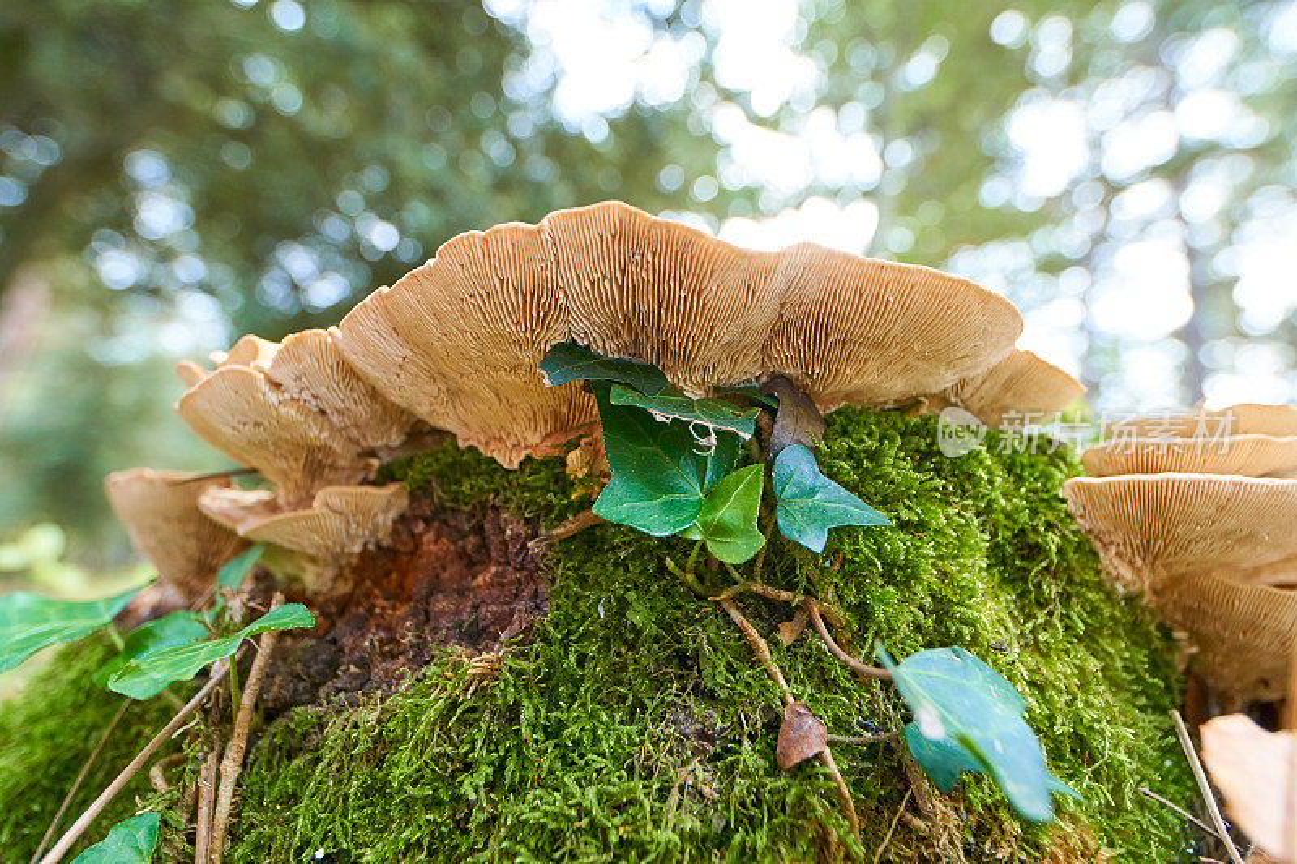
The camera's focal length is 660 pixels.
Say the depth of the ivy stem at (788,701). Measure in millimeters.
136 millimeters
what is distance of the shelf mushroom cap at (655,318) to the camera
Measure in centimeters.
15.9 centimeters
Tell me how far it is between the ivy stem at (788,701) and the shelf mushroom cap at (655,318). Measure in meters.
0.089 meters
